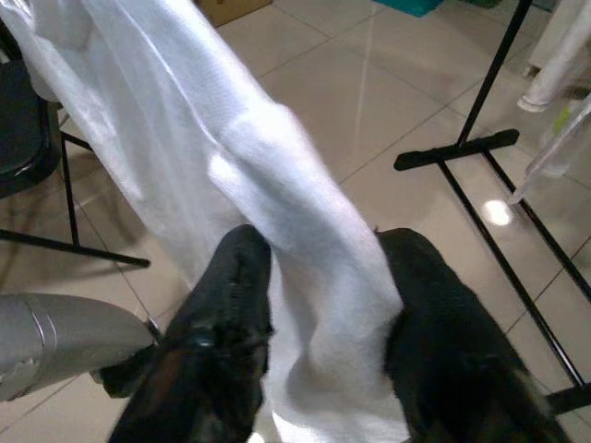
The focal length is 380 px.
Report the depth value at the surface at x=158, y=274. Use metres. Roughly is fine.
0.98 m

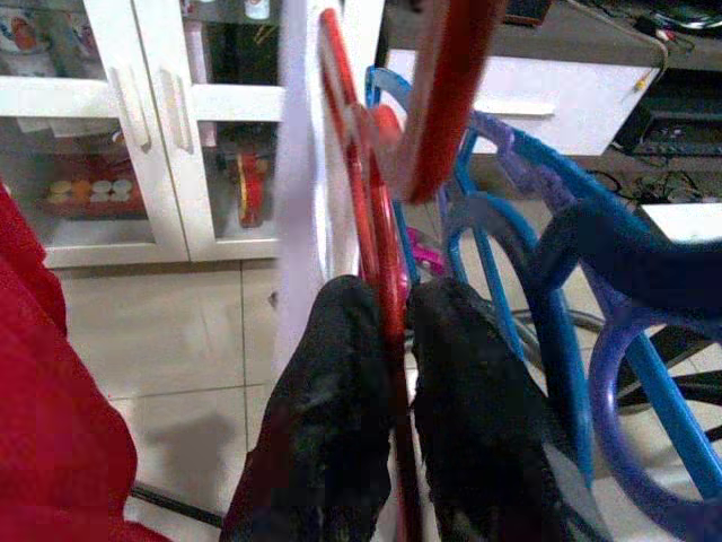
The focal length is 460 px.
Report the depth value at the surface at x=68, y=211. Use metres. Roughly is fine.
0.93 m

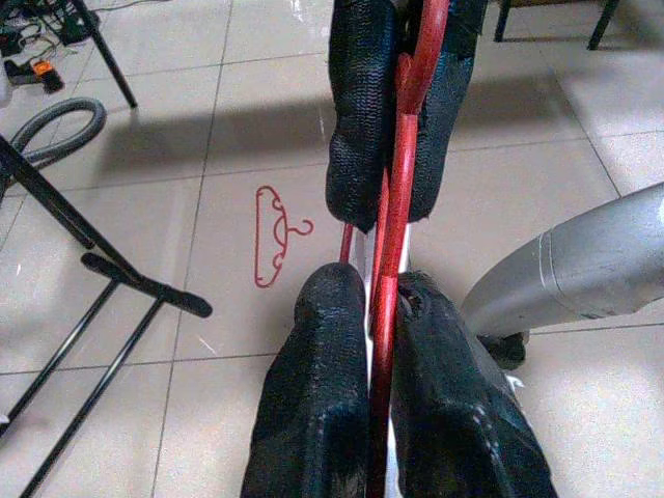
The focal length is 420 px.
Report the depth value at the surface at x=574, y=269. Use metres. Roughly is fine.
0.39 m

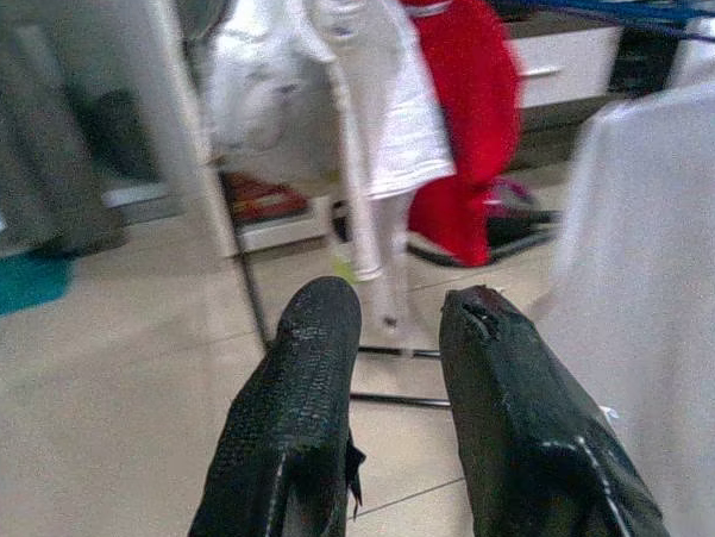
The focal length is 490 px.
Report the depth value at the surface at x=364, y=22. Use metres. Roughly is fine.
0.64 m

